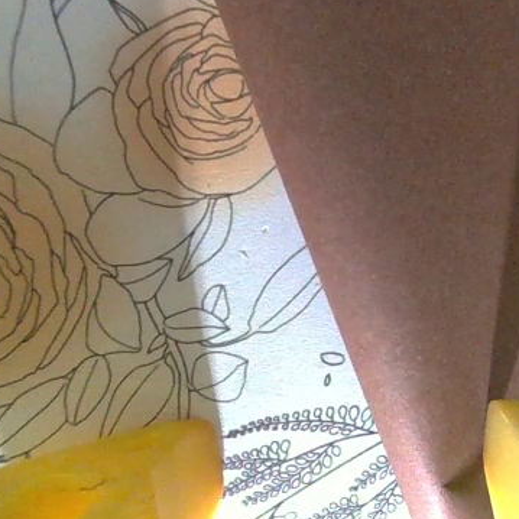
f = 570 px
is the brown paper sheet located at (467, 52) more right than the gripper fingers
Yes.
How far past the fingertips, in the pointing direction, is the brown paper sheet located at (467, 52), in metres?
That'd be 0.021 metres.
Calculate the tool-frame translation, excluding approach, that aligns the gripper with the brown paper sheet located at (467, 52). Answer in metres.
It's 0.019 metres to the right and 0.058 metres up.
